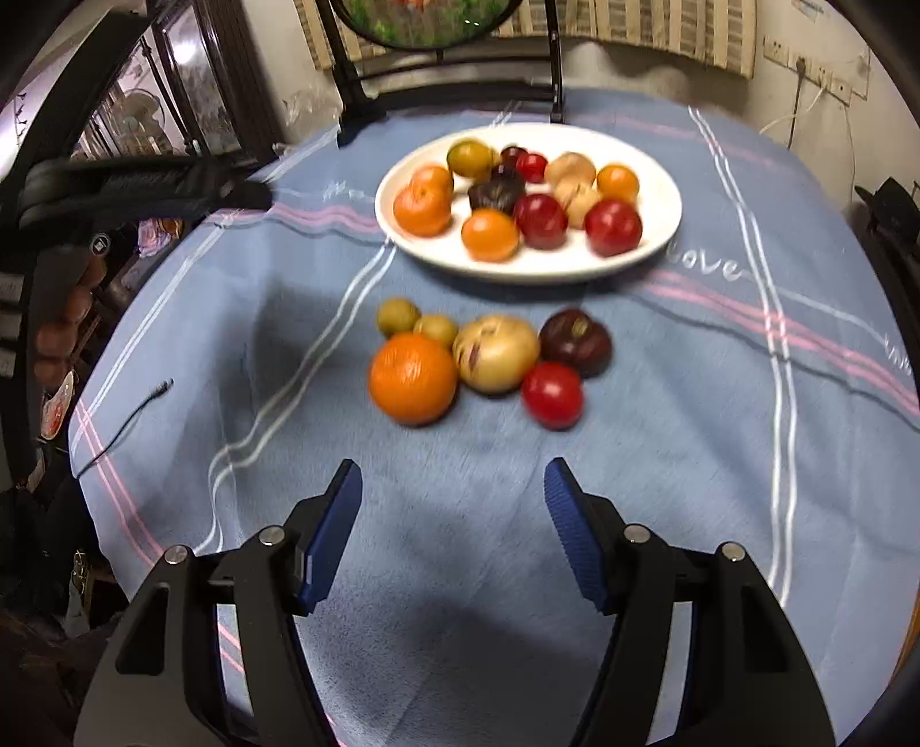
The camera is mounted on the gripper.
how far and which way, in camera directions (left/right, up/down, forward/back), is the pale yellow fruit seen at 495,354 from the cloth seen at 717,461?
left: 11.7 centimetres, up: 5.4 centimetres, forward: 2.4 centimetres
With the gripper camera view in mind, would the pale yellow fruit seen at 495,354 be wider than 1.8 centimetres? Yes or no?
yes
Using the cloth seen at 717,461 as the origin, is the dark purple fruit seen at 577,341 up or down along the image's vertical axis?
up
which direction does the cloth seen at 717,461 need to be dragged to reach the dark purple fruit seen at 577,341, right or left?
left
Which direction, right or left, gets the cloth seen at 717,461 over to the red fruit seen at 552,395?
left
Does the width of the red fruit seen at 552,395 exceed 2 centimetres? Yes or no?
yes
